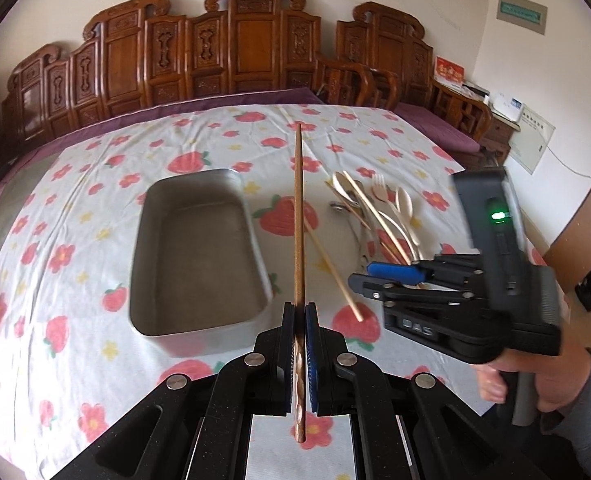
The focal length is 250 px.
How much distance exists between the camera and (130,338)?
0.649 ft

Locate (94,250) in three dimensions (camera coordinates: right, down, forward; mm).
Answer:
(-275, 12, 263)

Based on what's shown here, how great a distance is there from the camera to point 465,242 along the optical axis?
0.332m

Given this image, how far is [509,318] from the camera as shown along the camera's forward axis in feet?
0.324

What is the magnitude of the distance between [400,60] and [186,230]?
1.607 metres

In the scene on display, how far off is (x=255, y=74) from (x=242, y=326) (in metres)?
1.297

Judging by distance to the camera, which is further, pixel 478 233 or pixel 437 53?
pixel 437 53

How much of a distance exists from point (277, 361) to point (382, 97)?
3.695 feet

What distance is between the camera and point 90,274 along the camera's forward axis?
238 mm

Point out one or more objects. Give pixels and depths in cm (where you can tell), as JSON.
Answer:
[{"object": "tin", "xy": [196, 256], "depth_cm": 27.3}, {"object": "dark brown chopstick", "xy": [298, 215]}, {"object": "strawberry-print cloth", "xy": [76, 223]}]

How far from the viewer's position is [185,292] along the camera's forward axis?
240mm

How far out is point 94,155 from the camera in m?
0.442

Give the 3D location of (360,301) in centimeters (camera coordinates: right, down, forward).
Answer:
(6.8, 6.4, 25.3)

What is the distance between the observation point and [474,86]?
124.2 centimetres

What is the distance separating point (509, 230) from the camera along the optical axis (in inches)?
3.45

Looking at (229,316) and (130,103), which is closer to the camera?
(229,316)

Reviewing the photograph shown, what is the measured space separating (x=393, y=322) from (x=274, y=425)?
128 mm

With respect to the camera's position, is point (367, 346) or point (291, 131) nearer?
point (367, 346)
